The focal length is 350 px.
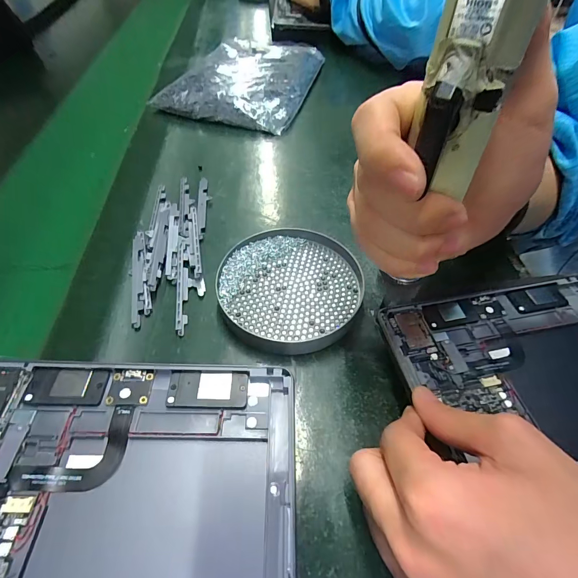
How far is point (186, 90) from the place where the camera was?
0.455m

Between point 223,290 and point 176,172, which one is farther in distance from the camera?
point 176,172

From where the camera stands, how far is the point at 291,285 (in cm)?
28.6

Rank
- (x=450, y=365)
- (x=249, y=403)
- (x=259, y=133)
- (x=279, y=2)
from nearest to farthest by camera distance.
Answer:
1. (x=249, y=403)
2. (x=450, y=365)
3. (x=259, y=133)
4. (x=279, y=2)

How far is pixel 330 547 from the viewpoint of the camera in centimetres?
18.3

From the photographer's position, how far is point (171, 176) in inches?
15.20

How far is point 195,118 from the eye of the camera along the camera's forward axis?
0.462 m

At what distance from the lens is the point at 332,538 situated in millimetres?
185

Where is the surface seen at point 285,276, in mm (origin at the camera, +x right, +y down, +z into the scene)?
(-3, -11, 292)

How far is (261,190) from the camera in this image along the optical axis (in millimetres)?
377

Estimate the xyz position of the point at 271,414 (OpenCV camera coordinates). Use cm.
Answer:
(-0.9, 6.3, 17.6)

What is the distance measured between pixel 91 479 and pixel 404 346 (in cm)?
18.7

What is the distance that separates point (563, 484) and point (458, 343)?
11.0 centimetres

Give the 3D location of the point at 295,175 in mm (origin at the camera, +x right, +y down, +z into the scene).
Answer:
(8, -127, 393)

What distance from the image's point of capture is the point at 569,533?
11.9cm

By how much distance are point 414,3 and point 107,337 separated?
1.990 ft

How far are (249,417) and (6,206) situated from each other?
453 mm

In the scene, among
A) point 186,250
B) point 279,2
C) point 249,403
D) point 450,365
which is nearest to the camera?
point 249,403

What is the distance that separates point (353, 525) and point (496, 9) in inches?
9.13

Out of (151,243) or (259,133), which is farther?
(259,133)

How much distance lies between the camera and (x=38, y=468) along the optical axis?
6.10 inches

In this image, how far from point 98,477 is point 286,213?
265 mm

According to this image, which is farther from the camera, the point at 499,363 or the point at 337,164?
the point at 337,164
